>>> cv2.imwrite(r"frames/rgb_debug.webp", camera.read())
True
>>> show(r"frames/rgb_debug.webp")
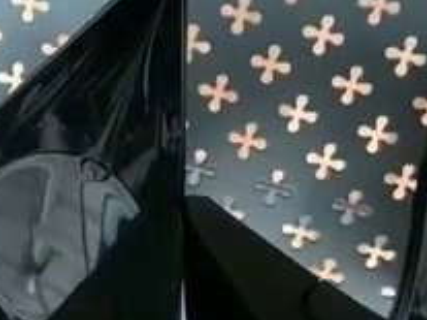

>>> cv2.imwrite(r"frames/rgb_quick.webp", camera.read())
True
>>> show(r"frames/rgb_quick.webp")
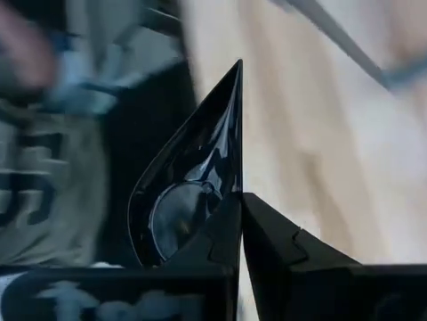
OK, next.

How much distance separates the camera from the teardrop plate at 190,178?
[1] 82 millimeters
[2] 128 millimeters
[2] 128 millimeters
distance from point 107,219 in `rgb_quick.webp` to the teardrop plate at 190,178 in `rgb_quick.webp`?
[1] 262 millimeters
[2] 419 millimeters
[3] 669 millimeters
[3] 669 millimeters
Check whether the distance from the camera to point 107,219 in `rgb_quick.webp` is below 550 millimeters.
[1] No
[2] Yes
[1] No
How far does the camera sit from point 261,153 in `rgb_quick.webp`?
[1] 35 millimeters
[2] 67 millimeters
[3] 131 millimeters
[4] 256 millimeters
[4] 256 millimeters
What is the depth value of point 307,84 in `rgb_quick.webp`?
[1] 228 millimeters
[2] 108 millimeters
[1] 228 millimeters
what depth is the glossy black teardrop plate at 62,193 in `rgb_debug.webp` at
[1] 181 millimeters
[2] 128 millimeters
[2] 128 millimeters
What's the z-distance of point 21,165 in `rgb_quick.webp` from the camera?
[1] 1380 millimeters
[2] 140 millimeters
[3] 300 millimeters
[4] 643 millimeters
[4] 643 millimeters
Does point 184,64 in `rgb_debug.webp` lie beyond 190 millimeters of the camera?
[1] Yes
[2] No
[2] No
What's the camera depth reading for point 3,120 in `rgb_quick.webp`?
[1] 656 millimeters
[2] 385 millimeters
[1] 656 millimeters
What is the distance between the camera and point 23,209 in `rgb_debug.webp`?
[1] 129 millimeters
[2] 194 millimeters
[1] 129 millimeters
